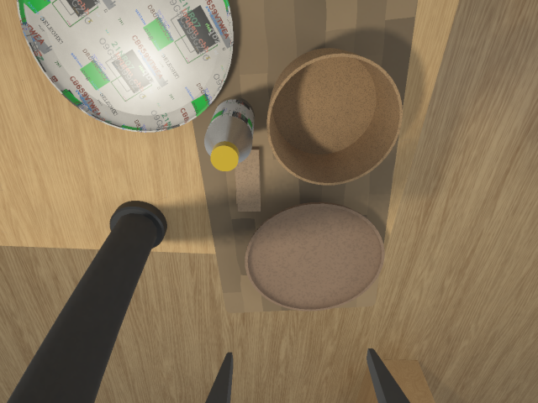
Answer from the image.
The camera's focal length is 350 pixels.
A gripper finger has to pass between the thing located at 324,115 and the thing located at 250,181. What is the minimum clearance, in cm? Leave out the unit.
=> 3
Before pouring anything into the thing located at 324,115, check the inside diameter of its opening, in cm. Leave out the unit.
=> 16
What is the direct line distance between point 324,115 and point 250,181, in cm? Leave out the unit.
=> 15
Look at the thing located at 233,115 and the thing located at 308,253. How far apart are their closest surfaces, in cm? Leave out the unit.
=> 13
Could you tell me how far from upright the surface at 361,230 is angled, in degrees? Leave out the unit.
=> 69
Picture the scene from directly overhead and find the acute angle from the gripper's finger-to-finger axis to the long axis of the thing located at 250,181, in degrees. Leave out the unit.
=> 89
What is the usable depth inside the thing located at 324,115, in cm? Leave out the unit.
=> 8
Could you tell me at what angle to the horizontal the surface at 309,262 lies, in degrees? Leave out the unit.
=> 0
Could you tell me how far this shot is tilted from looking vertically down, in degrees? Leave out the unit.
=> 31
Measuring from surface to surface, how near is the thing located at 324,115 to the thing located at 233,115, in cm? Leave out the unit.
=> 2
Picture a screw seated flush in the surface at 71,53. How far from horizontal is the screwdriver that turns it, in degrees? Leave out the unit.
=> 90
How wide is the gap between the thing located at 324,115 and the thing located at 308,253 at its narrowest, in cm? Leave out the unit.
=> 7
